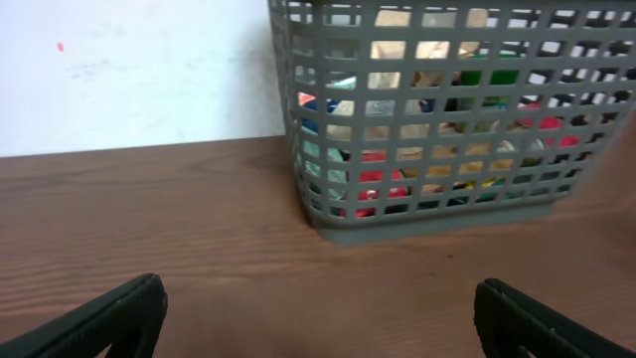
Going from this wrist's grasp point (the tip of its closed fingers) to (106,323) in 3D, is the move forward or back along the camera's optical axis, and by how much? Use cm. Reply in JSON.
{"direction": "back", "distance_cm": 2.5}

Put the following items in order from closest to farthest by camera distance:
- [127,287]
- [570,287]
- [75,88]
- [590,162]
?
[127,287], [570,287], [590,162], [75,88]

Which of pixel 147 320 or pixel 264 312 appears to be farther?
pixel 264 312

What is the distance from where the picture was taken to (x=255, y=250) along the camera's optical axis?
35.7 cm

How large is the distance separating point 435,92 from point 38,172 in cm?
57.6

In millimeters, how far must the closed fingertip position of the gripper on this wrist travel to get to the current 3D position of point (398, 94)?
205

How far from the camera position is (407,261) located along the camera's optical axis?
0.348 m

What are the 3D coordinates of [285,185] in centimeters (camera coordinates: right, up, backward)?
(-5.0, -0.9, -47.7)

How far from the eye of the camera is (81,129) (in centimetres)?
54.3

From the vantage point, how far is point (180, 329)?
10.67 inches

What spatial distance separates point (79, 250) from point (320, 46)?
0.334 meters

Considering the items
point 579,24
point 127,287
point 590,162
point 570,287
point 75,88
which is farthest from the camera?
point 75,88

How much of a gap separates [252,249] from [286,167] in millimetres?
195

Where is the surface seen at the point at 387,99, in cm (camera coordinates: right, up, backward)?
(5.4, 6.4, -26.2)

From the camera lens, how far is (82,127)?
542 millimetres

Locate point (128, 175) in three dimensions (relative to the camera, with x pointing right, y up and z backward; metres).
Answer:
(-0.293, 0.006, -0.490)

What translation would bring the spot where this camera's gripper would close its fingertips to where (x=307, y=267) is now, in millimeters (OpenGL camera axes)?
(-12, -58, -242)

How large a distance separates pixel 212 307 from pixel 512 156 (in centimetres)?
33.4

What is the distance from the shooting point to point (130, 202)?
0.428m

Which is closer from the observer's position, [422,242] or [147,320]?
[147,320]

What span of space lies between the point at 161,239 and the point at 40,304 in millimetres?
116

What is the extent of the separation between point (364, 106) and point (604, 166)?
55.7 cm

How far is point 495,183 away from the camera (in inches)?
14.20

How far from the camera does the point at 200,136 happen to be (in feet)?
1.970

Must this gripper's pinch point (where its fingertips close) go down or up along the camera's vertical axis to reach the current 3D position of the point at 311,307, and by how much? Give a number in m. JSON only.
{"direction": "down", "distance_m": 0.084}

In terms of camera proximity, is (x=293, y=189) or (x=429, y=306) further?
(x=293, y=189)

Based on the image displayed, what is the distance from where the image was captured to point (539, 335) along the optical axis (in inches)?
2.69
